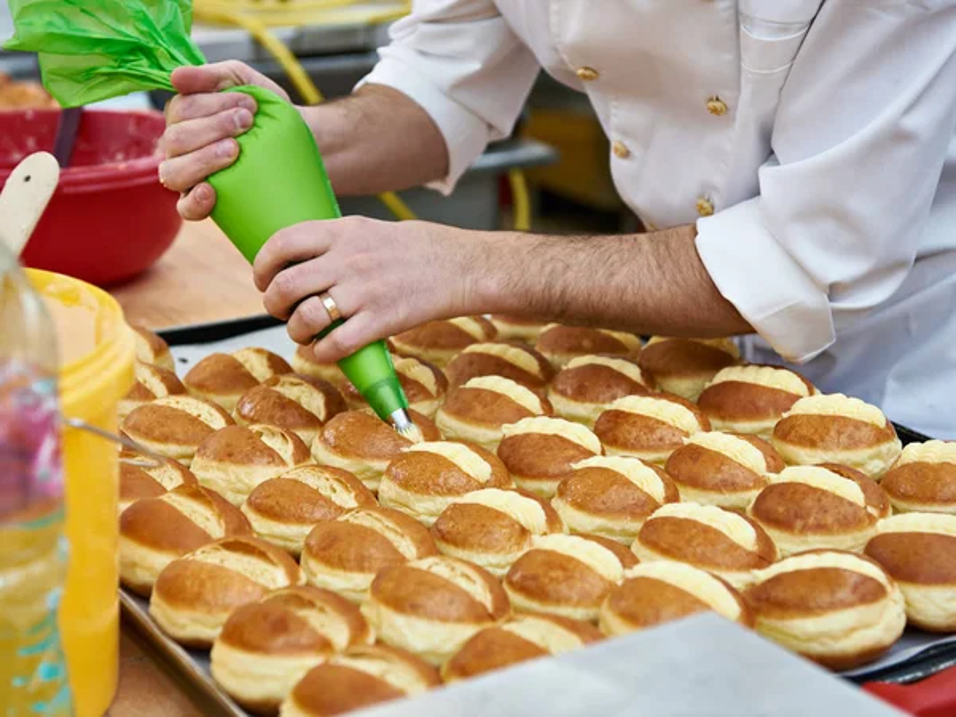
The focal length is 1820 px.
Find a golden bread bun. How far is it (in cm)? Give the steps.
Location: (829, 607)
Edge pixels: (746, 591), (905, 622)
Apparent span = √((905 - 746)² + (622 - 591)²) = 162 px
Physical span ≈ 8.5 cm
Distance = focal length · physical span / apparent span = 1820 · 8.5 / 162 = 95.5 cm
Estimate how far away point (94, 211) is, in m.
1.408
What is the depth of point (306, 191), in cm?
115.6
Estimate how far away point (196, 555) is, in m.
0.973
